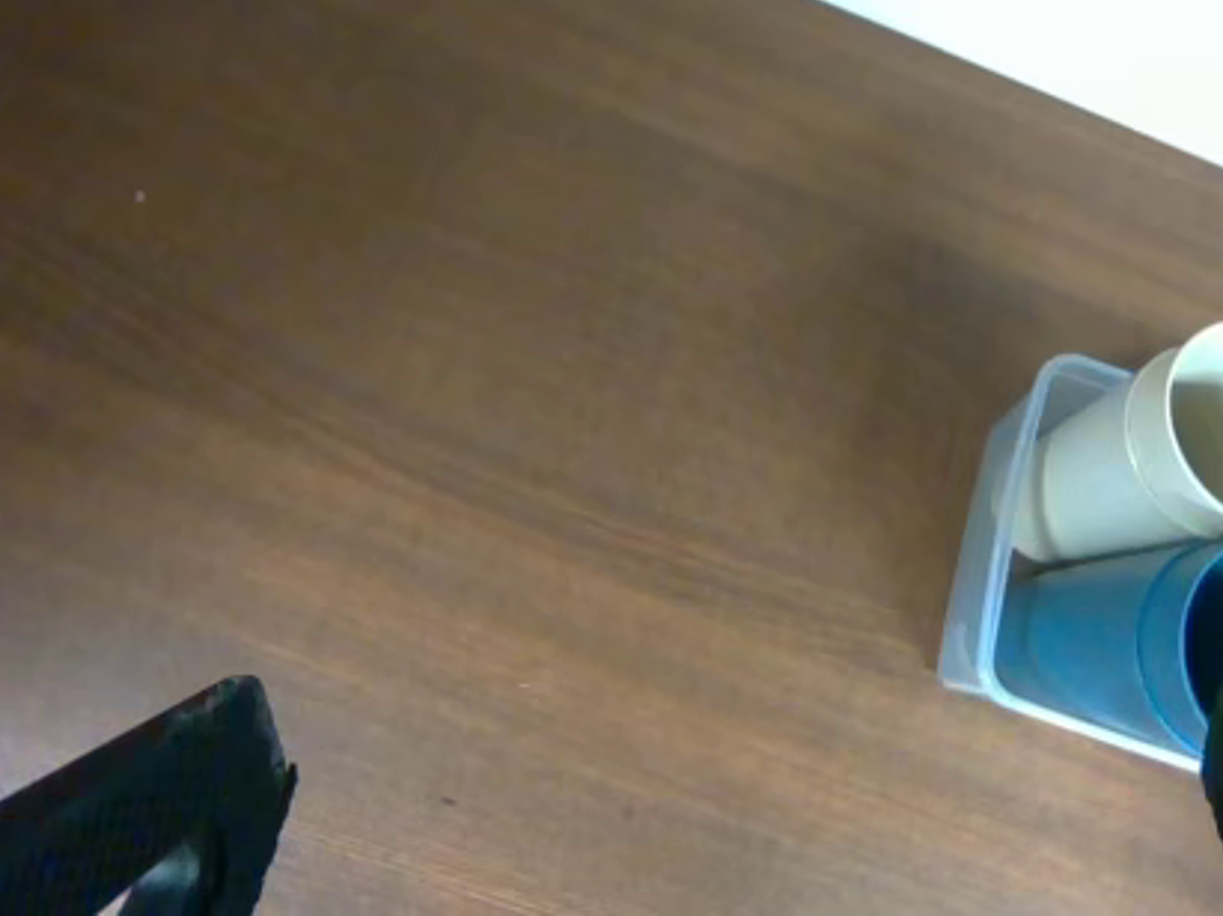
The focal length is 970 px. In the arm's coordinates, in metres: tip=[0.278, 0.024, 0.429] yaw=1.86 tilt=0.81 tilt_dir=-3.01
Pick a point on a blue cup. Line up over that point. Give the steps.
Blue cup: at (1132, 629)
Where the gripper would land: (609, 726)
Error right in the image: about 0.202 m
Error up in the image: about 0.039 m
Image right, in the arm's axes = (cos(yaw), sin(yaw)) = (cos(1.86), sin(1.86)) = (-0.285, 0.958)
Image up, in the arm's axes = (-sin(yaw), cos(yaw)) = (-0.958, -0.285)
Move = error right * image right + error up * image up = 0.202 * (-0.285, 0.958) + 0.039 * (-0.958, -0.285) = (-0.095, 0.182) m
Target = tip + move = (0.278, 0.024) + (-0.095, 0.182) = (0.183, 0.206) m
Distance to move = sqrt((-0.095)^2 + 0.182^2) = 0.205 m
Lined up before moving (within 0.02 m)? 0.205 >= 0.02, so no
